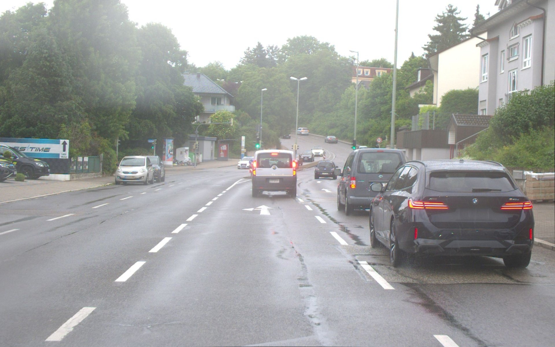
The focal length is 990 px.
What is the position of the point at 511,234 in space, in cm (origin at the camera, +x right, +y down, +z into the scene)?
(301, 82, 1262)

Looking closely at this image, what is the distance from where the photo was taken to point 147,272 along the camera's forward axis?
1306cm

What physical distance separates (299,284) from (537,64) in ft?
134

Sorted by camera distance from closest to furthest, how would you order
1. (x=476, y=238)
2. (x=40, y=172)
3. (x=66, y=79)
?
(x=476, y=238) < (x=40, y=172) < (x=66, y=79)

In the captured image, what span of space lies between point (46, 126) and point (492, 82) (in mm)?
26573

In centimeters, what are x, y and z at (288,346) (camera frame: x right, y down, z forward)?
(10, 142, 804)

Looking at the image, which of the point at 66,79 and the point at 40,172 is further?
the point at 66,79

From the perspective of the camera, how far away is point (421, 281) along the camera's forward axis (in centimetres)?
1250

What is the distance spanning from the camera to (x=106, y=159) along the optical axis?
206 ft

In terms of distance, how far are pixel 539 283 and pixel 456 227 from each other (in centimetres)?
126

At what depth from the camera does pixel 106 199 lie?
33.7 metres

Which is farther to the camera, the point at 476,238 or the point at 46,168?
the point at 46,168

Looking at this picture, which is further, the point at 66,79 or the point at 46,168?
the point at 66,79

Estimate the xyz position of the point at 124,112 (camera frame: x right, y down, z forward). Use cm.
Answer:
(-991, -376, 6508)

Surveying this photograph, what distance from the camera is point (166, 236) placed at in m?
18.6

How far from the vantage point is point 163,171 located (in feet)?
188

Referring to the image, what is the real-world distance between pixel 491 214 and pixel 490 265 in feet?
2.15

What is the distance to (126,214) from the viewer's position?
25.8 meters

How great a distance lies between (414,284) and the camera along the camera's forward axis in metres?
12.6

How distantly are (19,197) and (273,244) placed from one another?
719 inches

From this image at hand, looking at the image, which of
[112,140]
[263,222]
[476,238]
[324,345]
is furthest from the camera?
[112,140]

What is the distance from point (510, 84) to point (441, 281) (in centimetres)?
4695

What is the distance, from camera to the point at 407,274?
12.7 metres
